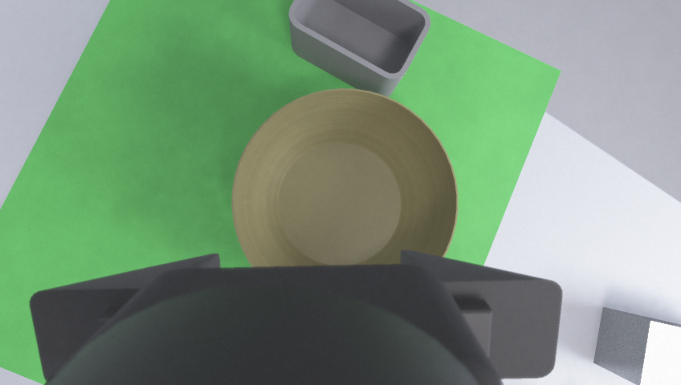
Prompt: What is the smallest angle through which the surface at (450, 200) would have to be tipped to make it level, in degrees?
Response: about 86°

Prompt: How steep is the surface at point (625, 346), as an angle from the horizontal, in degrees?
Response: about 90°

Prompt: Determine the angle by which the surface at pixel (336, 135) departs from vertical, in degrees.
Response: about 43°

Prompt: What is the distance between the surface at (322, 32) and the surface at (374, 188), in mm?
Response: about 132 mm

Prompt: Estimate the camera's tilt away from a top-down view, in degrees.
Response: about 6°

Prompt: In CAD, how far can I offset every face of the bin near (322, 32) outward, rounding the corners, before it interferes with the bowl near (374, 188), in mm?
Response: about 18 mm

